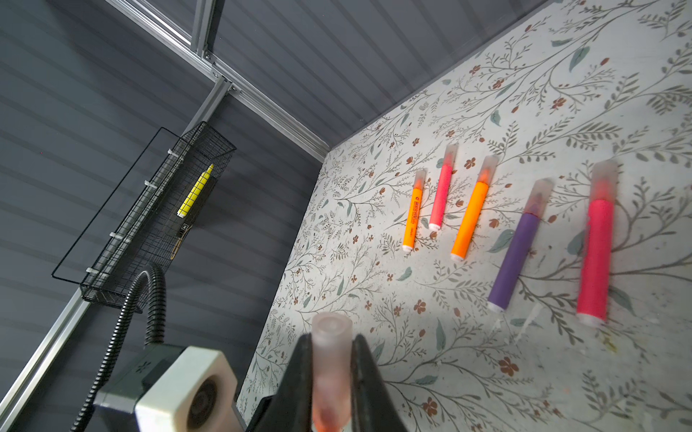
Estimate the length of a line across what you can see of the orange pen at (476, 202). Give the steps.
Actual size ≈ 13.8 cm
Edge pixels: (456, 260), (492, 156)
Size in pixels = √((492 - 456)² + (260 - 156)²) = 110 px
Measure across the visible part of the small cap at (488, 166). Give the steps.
Actual size ≈ 3.9 cm
Edge pixels: (483, 182), (493, 155)
Size in pixels = √((493 - 483)² + (182 - 155)²) = 29 px
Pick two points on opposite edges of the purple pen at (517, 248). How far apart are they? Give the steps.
Actual size ≈ 13.9 cm
Edge pixels: (494, 311), (545, 178)
Size in pixels = √((545 - 494)² + (311 - 178)²) = 142 px
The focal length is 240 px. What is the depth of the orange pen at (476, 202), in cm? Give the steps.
Depth = focal length × actual size / size in pixels = 240 × 13.8 / 110 = 30.1 cm
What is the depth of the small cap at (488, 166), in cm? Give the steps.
Depth = focal length × actual size / size in pixels = 240 × 3.9 / 29 = 32.3 cm
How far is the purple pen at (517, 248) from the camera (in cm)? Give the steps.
Depth = focal length × actual size / size in pixels = 240 × 13.9 / 142 = 23.5 cm
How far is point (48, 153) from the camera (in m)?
0.50
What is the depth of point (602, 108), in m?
0.25
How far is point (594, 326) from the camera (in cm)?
18.4
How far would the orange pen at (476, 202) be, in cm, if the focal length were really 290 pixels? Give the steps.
Depth = focal length × actual size / size in pixels = 290 × 13.8 / 110 = 36.4 cm
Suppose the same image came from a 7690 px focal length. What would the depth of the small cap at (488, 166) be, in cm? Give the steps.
Depth = focal length × actual size / size in pixels = 7690 × 3.9 / 29 = 1034.2 cm
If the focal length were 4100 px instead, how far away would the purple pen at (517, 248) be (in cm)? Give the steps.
Depth = focal length × actual size / size in pixels = 4100 × 13.9 / 142 = 401.3 cm
